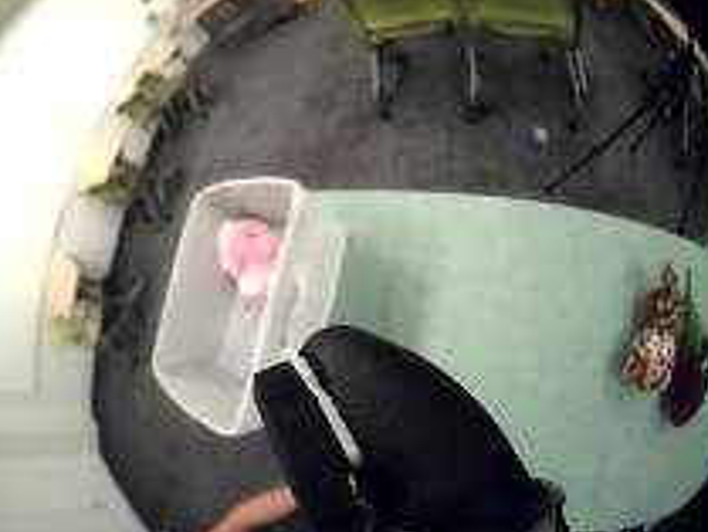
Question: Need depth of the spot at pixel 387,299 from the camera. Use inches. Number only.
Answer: 16.0

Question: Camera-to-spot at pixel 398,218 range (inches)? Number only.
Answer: 16.9

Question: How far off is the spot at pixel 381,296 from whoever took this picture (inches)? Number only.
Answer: 16.1

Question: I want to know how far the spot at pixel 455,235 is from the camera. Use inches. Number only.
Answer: 15.6

